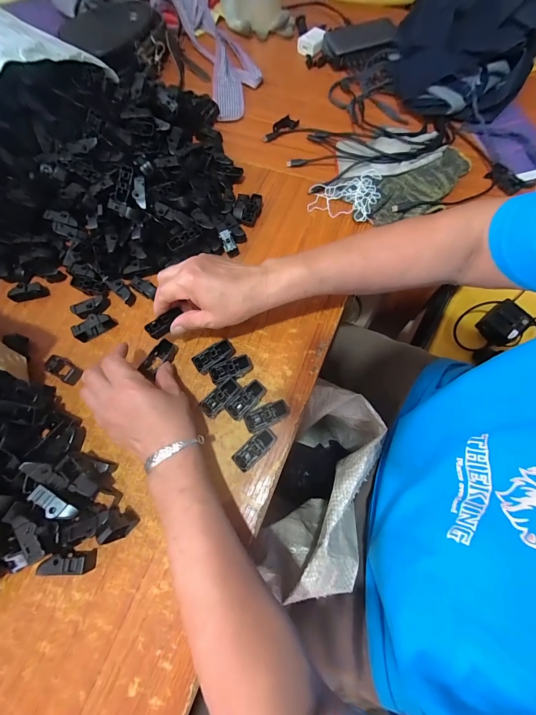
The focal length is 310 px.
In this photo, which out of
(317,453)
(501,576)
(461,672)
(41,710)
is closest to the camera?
(461,672)

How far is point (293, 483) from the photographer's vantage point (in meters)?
0.740

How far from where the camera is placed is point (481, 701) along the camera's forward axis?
16.6cm

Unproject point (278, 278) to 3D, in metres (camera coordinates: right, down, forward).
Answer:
(0.011, -0.081, 0.314)

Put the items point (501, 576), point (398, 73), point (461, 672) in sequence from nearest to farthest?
point (461, 672)
point (501, 576)
point (398, 73)

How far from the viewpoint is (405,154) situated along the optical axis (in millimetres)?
450

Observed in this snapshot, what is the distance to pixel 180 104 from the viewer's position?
1.637 ft

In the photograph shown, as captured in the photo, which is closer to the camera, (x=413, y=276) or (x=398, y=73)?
(x=413, y=276)

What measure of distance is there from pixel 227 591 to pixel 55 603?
212 mm

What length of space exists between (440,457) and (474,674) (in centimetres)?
15.1

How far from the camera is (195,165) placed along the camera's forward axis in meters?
0.452

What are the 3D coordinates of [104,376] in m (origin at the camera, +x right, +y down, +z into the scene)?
(-0.162, 0.019, 0.302)

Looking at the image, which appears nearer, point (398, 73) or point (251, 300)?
point (251, 300)

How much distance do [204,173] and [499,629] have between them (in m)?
0.564

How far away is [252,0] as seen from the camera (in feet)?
1.972

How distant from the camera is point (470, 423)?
27.0cm

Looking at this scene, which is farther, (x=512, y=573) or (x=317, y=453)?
(x=317, y=453)

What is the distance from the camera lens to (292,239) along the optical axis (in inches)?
17.32

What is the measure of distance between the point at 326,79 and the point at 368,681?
891 millimetres

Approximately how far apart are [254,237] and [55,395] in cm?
33.6

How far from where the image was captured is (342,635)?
0.332 meters

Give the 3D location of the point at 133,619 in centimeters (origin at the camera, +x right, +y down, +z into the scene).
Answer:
(-13.1, 25.6, 29.9)

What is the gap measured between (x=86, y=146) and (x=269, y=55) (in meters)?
0.406
